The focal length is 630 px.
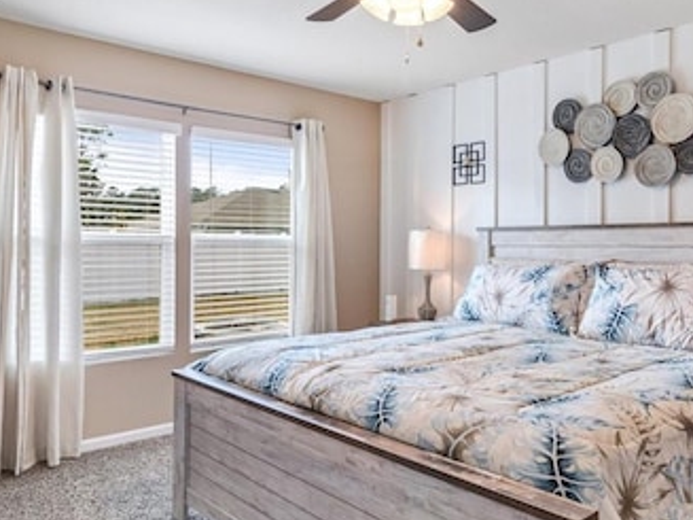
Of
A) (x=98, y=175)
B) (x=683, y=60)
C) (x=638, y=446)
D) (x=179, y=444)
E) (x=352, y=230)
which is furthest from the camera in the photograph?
(x=352, y=230)

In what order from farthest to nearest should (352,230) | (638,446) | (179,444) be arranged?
(352,230)
(179,444)
(638,446)

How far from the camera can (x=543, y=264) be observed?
3844 mm

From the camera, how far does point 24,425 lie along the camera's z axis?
3595 mm

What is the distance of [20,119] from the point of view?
145 inches

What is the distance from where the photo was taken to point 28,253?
3.69 meters

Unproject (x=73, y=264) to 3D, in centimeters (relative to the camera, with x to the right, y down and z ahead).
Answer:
(-157, 4, 382)

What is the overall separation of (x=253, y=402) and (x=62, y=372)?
6.31ft

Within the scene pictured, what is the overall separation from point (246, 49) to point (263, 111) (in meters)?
0.66

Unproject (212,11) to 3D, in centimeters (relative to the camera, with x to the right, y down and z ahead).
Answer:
(-68, -128, 347)

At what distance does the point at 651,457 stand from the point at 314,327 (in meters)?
3.42

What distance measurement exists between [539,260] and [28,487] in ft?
10.5

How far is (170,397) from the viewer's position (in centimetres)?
431

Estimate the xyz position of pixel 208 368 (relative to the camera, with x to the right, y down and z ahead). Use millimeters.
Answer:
(-594, 480, 2808)

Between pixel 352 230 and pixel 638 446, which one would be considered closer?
pixel 638 446

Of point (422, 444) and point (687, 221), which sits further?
point (687, 221)

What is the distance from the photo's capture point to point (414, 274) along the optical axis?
5.10 metres

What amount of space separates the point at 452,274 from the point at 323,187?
3.87 feet

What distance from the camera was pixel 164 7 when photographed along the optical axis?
345 centimetres

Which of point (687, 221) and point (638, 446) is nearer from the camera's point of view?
point (638, 446)

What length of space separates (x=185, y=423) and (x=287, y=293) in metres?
2.08

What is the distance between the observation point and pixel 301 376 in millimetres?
2304

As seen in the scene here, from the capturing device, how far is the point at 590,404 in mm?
1731
